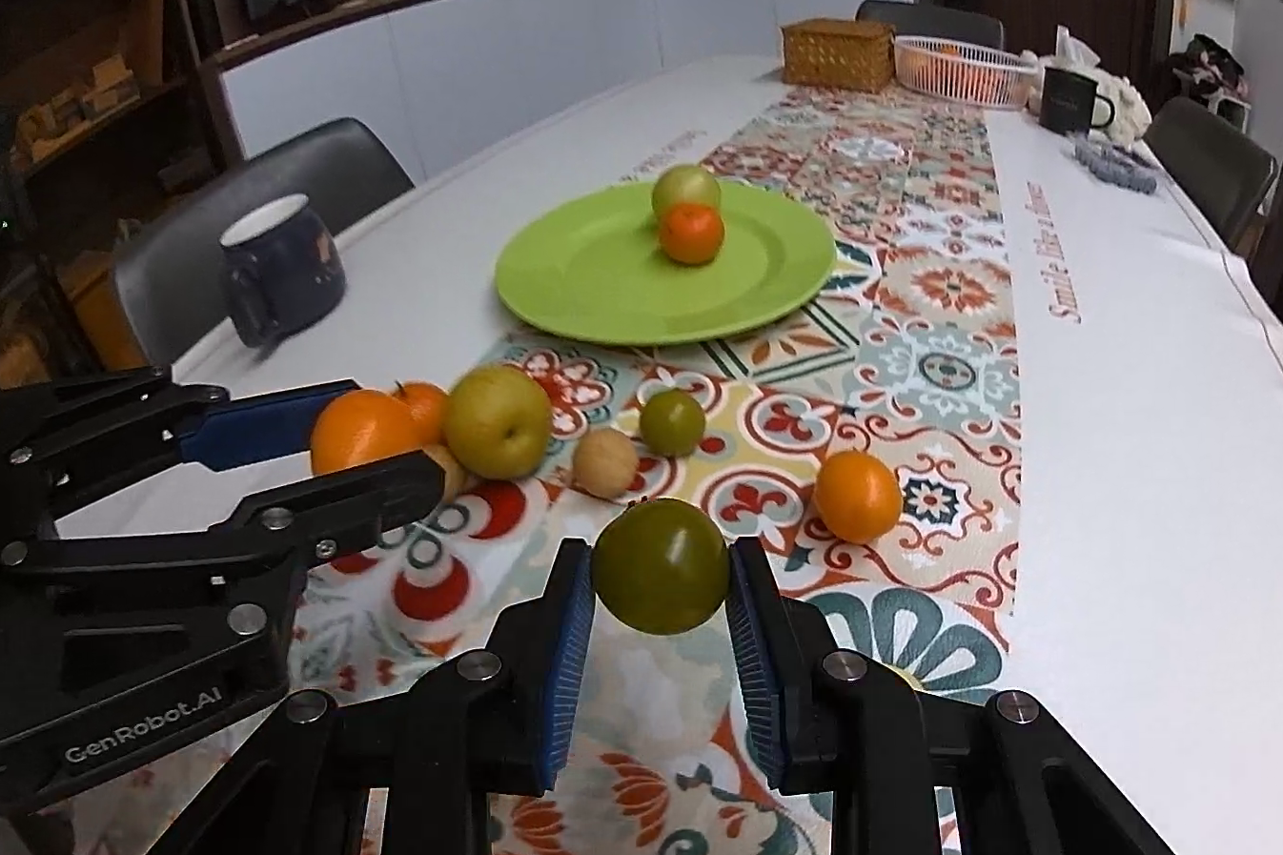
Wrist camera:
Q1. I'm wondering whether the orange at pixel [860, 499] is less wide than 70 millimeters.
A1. Yes

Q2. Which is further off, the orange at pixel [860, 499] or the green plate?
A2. My answer is the green plate.

